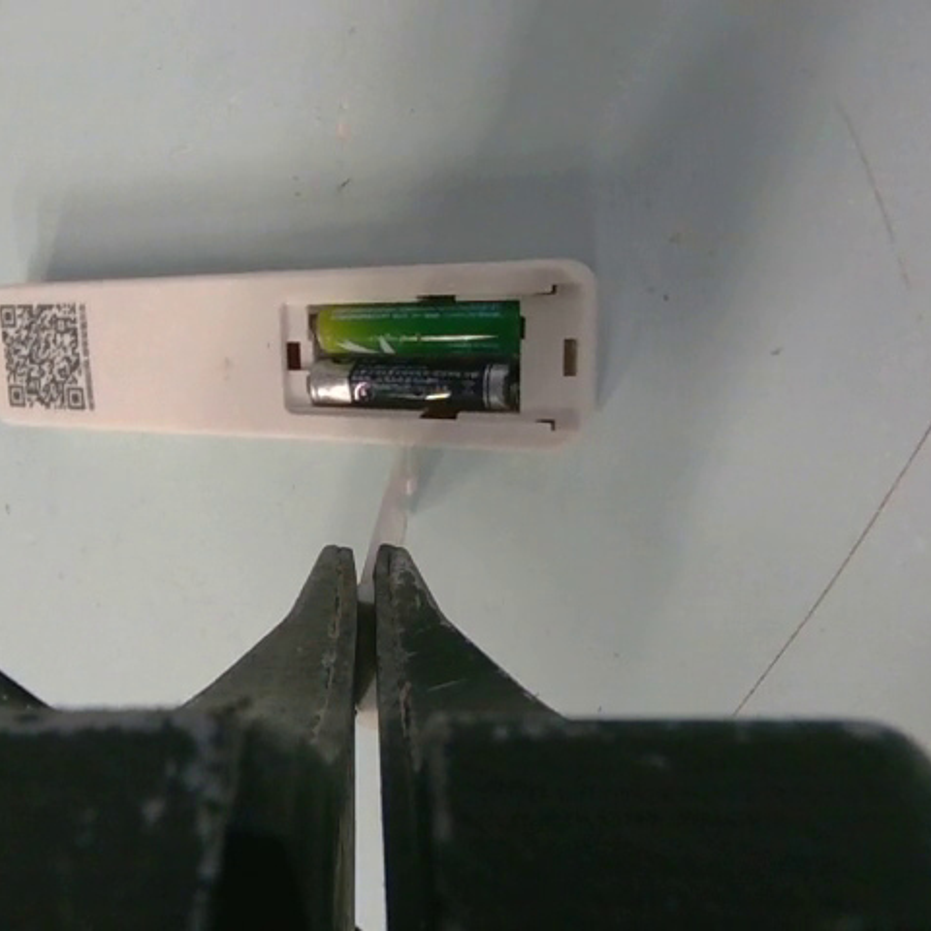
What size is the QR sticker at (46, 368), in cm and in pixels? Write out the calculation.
Actual size ≈ 2.5 cm
Endpoints: (43, 305), (48, 408)
Size in the image = √((48 - 43)² + (408 - 305)²) = 103 px
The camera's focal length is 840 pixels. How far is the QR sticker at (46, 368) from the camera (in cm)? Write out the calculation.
Distance = focal length · actual size / size in the image = 840 · 2.5 / 103 = 20.4 cm
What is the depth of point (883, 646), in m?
0.158
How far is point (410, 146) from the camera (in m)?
0.176
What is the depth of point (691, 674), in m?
0.175
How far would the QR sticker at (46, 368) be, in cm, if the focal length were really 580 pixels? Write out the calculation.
Distance = focal length · actual size / size in the image = 580 · 2.5 / 103 = 14.1 cm
